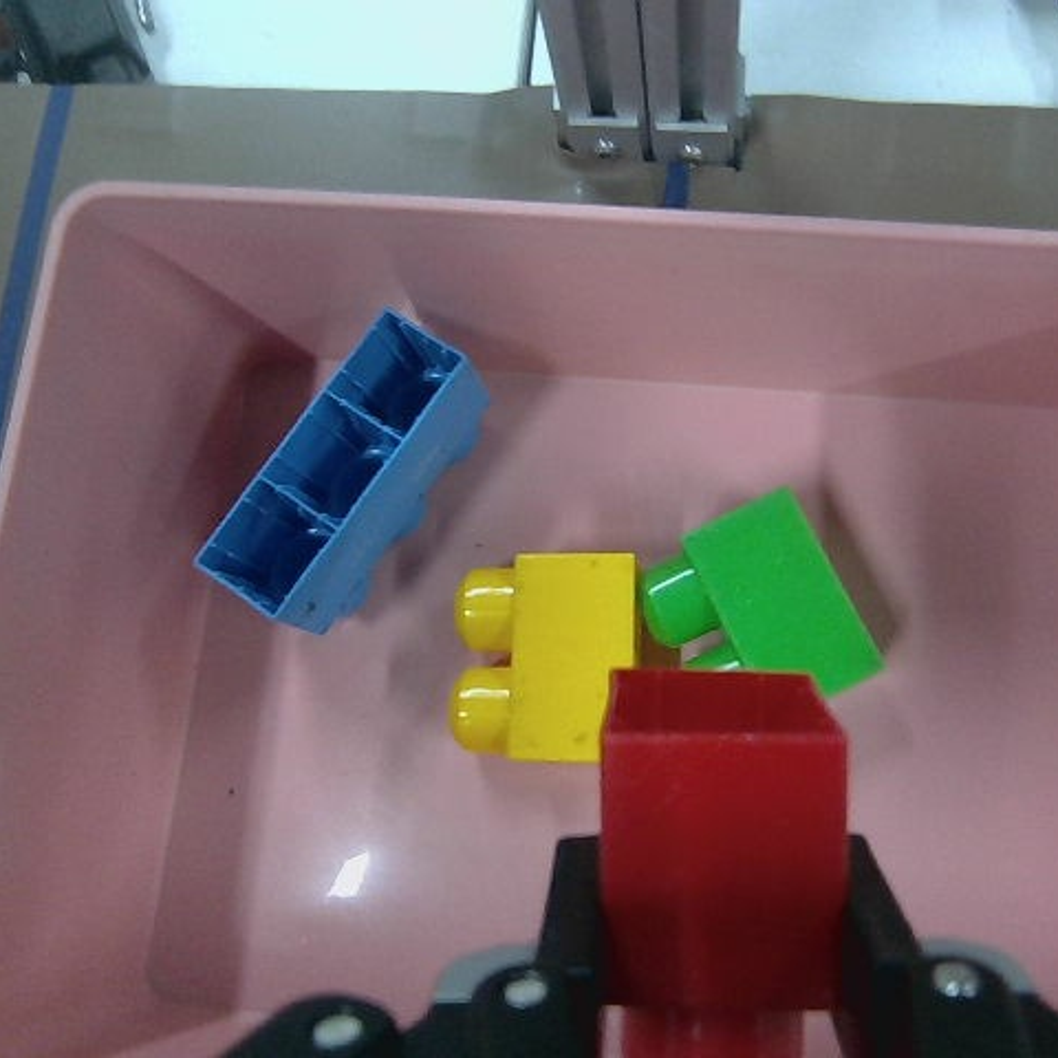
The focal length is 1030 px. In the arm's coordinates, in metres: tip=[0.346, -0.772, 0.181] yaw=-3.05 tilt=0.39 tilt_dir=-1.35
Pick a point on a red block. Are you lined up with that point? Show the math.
Red block: pixel (721, 761)
Where the gripper would land: (710, 898)
Error right in the image ≈ 0.003 m
Error up in the image ≈ 0.018 m
Image right, in the arm's axes = (cos(yaw), sin(yaw)) = (cos(-3.05), sin(-3.05)) = (-0.996, -0.091)
Image up, in the arm's axes = (-sin(yaw), cos(yaw)) = (0.091, -0.996)
Move = error right * image right + error up * image up = 0.003 * (-0.996, -0.091) + 0.018 * (0.091, -0.996) = (-0.001, -0.018) m
Goal = tip + move = (0.346, -0.772) + (-0.001, -0.018) = (0.345, -0.790) m
Distance to move = sqrt((-0.001)^2 + (-0.018)^2) = 0.018 m
Lined up (within 0.02 m)? 0.018 < 0.02, so yes
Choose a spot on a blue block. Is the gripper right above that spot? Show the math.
Blue block: pixel (333, 497)
Where the gripper would land: (710, 898)
Error right in the image ≈ -0.116 m
Error up in the image ≈ 0.114 m
Image right, in the arm's axes = (cos(yaw), sin(yaw)) = (cos(-3.05), sin(-3.05)) = (-0.996, -0.091)
Image up, in the arm's axes = (-sin(yaw), cos(yaw)) = (0.091, -0.996)
Move = error right * image right + error up * image up = -0.116 * (-0.996, -0.091) + 0.114 * (0.091, -0.996) = (0.126, -0.103) m
Goal = tip + move = (0.346, -0.772) + (0.126, -0.103) = (0.472, -0.875) m
Distance to move = sqrt(0.126^2 + (-0.103)^2) = 0.163 m
Lined up (within 0.02 m)? 0.163 >= 0.02, so no
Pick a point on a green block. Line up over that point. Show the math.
Green block: pixel (754, 578)
Where the gripper would land: (710, 898)
Error right in the image ≈ 0.018 m
Error up in the image ≈ 0.082 m
Image right, in the arm's axes = (cos(yaw), sin(yaw)) = (cos(-3.05), sin(-3.05)) = (-0.996, -0.091)
Image up, in the arm's axes = (-sin(yaw), cos(yaw)) = (0.091, -0.996)
Move = error right * image right + error up * image up = 0.018 * (-0.996, -0.091) + 0.082 * (0.091, -0.996) = (-0.010, -0.083) m
Goal = tip + move = (0.346, -0.772) + (-0.010, -0.083) = (0.336, -0.855) m
Distance to move = sqrt((-0.010)^2 + (-0.083)^2) = 0.084 m
Already lined up (within 0.02 m)? 0.084 >= 0.02, so no
